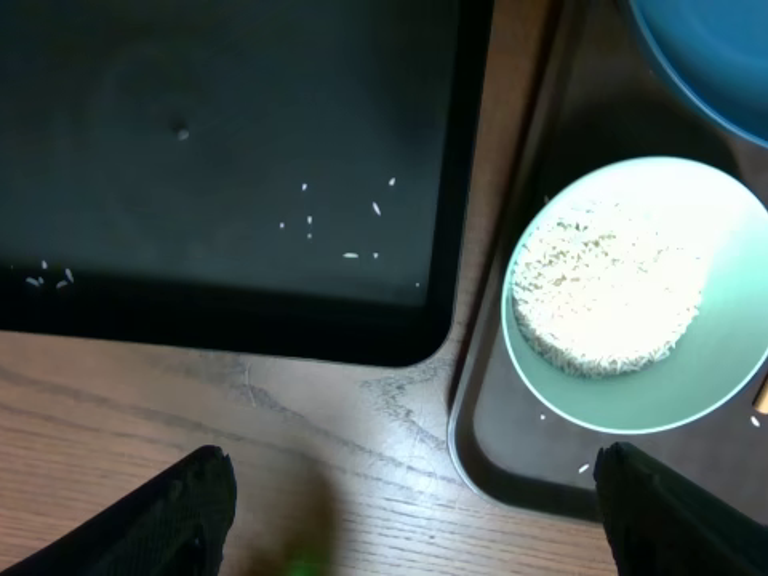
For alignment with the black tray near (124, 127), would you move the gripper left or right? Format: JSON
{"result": "left"}
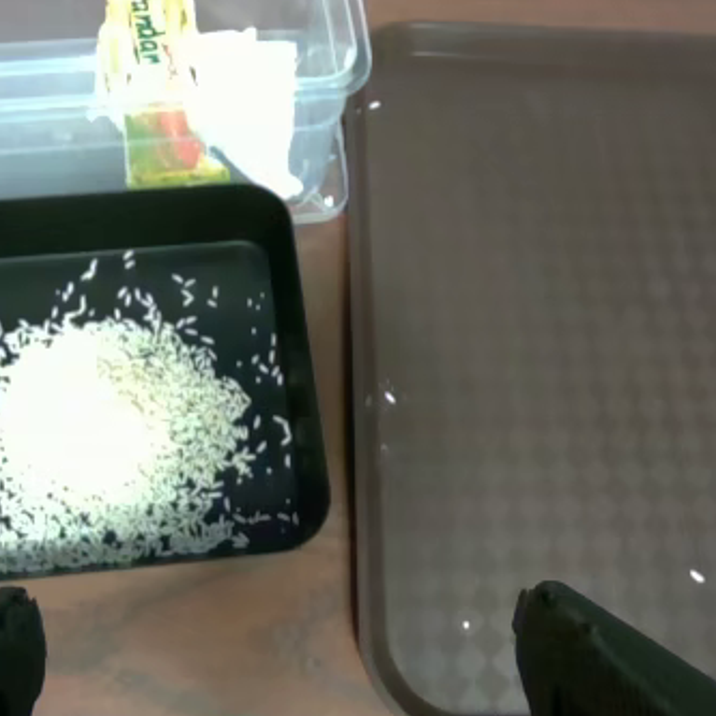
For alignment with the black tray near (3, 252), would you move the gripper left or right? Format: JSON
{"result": "left"}
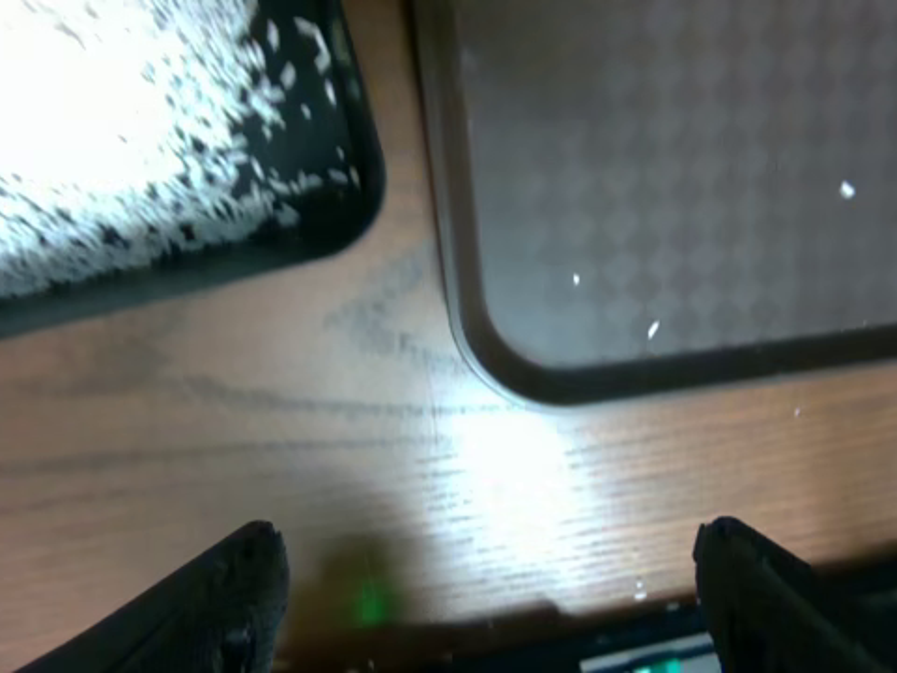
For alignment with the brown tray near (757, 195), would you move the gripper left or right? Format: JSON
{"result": "right"}
